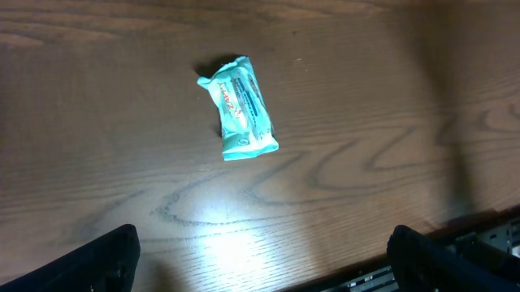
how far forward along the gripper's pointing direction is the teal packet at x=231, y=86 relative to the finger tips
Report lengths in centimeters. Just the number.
22.9
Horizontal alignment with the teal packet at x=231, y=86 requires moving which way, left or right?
left
